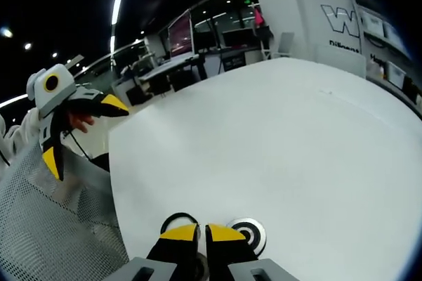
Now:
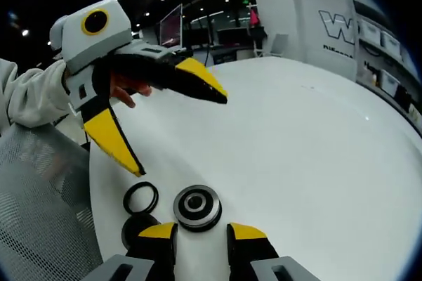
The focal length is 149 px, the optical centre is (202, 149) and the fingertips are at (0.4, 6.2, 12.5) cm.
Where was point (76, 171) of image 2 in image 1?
[90, 187]
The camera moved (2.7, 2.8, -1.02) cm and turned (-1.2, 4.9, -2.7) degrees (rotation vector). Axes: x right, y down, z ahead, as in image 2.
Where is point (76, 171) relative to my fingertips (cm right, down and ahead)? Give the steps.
In image 1: (90, 187)
Lens distortion: too large to triangulate
Depth by eye ≈ 20.2 cm
Right of the camera ≈ -23.5 cm
Down from the camera ≈ 4.1 cm
Offset = (right, down, depth) − fingertips = (-23.5, 4.1, 20.2) − (0.4, 6.2, 12.5) = (-23.9, -2.1, 7.7) cm
Between the fingers? no
